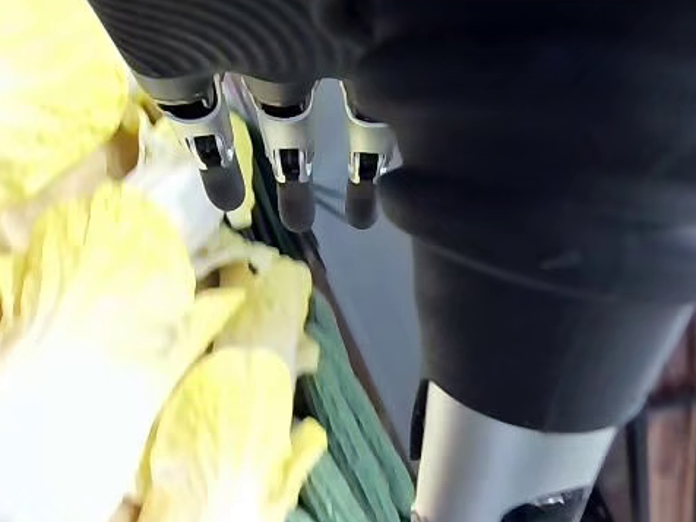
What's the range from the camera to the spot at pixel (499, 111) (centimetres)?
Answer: 4.9 centimetres
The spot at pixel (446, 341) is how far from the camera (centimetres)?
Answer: 6.5 centimetres
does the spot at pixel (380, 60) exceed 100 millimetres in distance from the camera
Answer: nope
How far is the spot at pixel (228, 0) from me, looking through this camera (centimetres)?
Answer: 7.1 centimetres
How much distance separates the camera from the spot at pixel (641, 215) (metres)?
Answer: 0.048 metres
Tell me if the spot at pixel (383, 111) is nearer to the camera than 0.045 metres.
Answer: nope
